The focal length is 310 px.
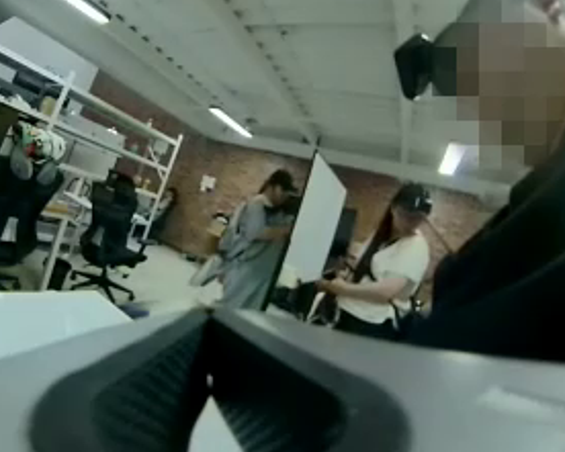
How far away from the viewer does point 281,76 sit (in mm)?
3311

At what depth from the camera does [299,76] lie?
3206 mm

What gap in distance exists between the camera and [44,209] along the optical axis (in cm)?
163.5

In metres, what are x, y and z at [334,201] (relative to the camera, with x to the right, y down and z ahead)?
(0.400, -0.181, 2.433)

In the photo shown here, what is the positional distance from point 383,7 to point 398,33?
0.21 meters

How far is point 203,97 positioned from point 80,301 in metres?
4.23

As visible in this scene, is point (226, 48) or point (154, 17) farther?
point (226, 48)

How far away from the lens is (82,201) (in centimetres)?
257.9

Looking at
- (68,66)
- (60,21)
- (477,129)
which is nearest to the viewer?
(60,21)

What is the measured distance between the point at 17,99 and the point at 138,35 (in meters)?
1.65

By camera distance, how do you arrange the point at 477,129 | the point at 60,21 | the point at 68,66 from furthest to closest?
1. the point at 68,66
2. the point at 477,129
3. the point at 60,21

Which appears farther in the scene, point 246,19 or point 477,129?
point 477,129

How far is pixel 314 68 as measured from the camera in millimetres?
2963

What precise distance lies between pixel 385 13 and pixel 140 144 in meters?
3.86

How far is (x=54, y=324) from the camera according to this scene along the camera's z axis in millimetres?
275

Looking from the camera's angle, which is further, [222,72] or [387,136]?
[387,136]

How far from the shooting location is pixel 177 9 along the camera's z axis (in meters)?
2.28

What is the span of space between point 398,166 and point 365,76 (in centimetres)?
196.9

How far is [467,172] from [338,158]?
1845 millimetres

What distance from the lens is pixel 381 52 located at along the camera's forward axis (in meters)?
2.42

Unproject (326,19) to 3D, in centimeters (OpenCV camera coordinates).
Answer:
(43.0, -158.3, 214.5)

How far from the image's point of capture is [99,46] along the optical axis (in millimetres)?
2732

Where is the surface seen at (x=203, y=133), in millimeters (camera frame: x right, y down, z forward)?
(-1174, -1406, 4484)
